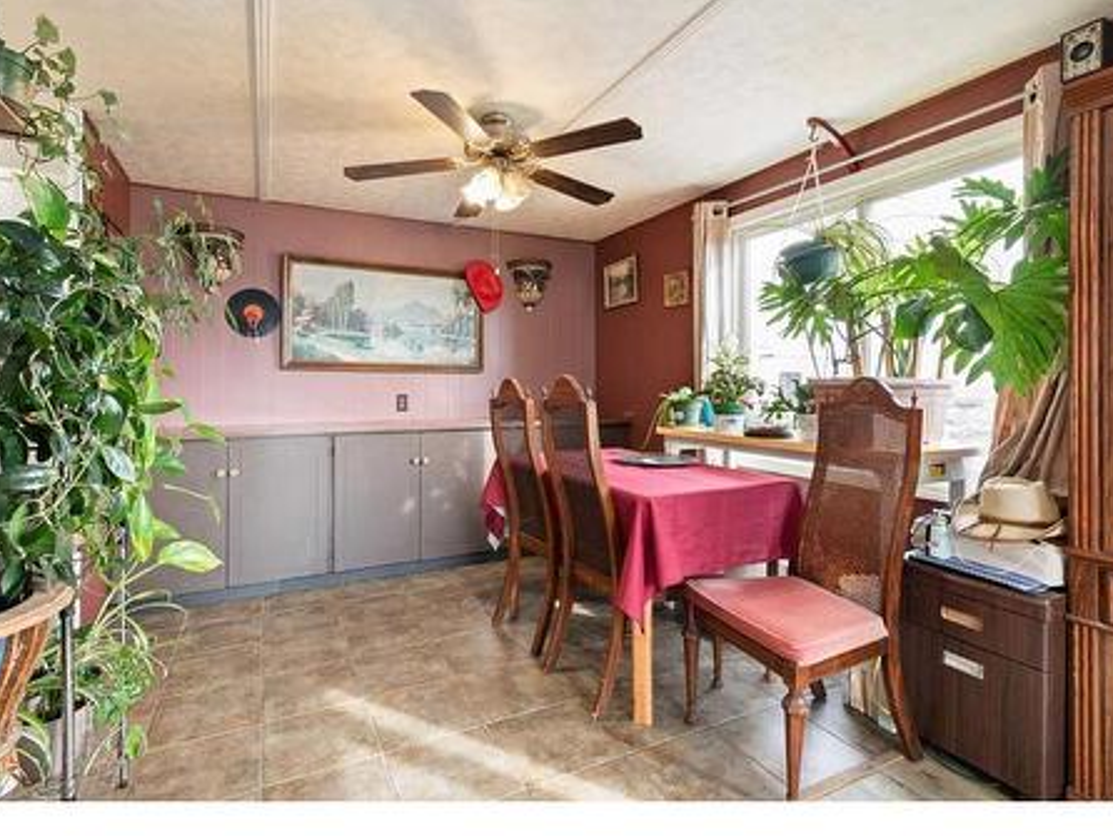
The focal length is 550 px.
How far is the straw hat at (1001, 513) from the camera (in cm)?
161.1
